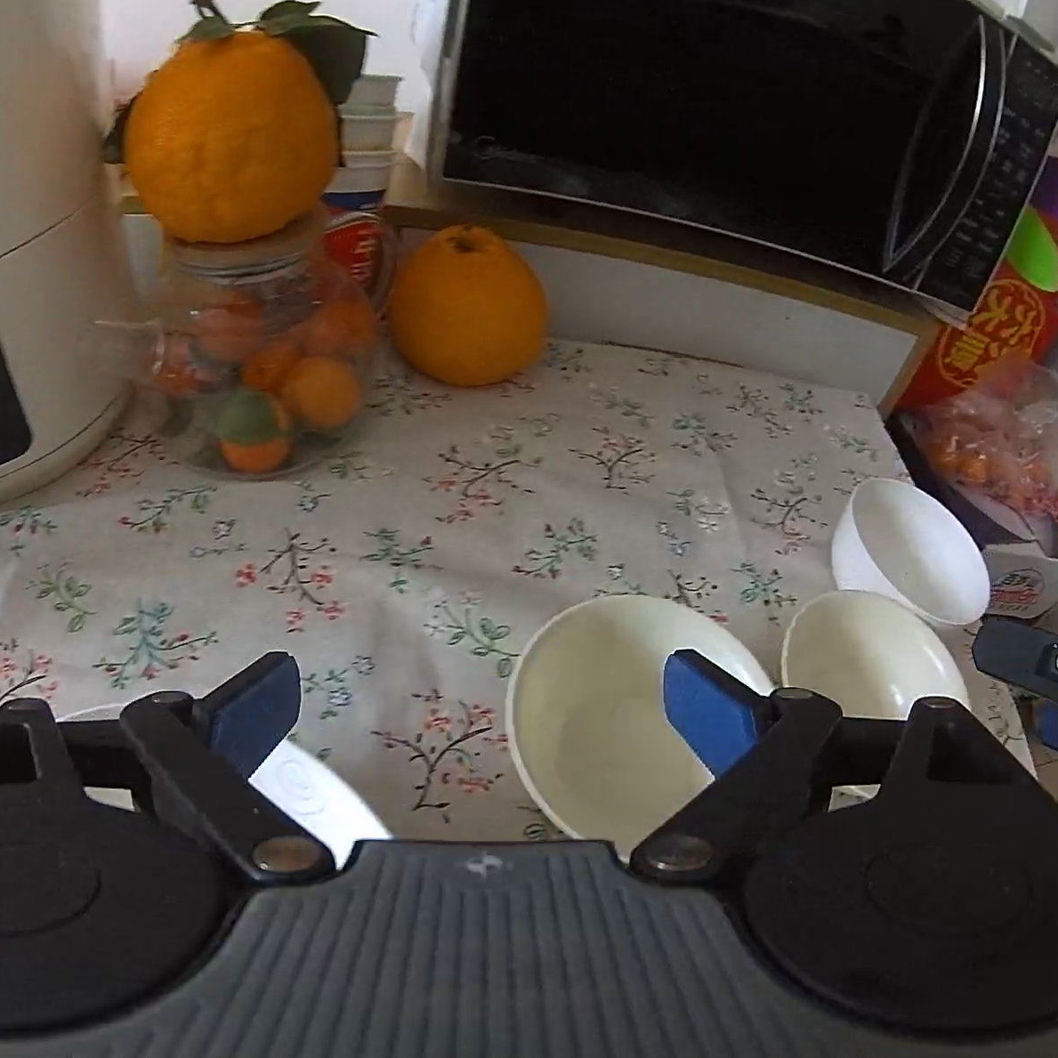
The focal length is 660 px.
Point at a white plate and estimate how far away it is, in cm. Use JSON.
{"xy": [291, 779], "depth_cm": 19.5}
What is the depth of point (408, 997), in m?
0.041
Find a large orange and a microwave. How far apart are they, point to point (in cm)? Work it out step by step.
Large orange: pixel (464, 304), depth ≈ 37.3 cm
Microwave: pixel (761, 71), depth ≈ 31.5 cm
Gap across the image ≈ 23.5 cm
Depth gap = 37.3 - 31.5 = 5.8 cm
Straight-line distance = √(gap across the image² + depth gap²) = √(23.5² + 5.8²) = 24.2 cm
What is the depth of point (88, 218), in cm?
25.8
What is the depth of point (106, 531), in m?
0.292
